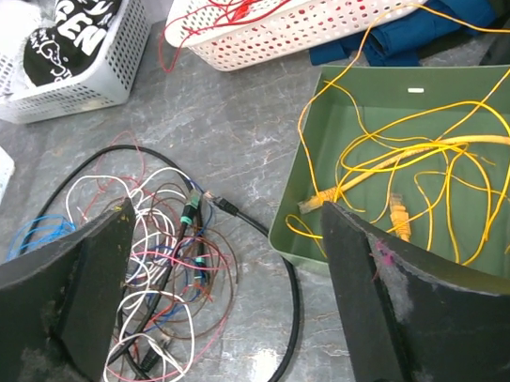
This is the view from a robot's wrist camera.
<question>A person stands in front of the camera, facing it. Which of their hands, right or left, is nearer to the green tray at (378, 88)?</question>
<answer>left</answer>
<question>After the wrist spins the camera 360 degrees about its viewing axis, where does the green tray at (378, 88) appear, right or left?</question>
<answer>right</answer>
